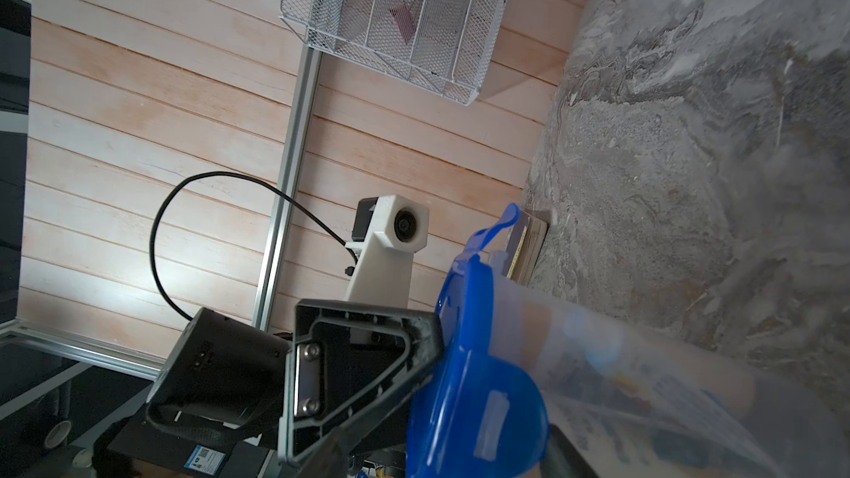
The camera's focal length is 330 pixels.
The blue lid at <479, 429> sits 1.2 cm from the gripper's fingertips.
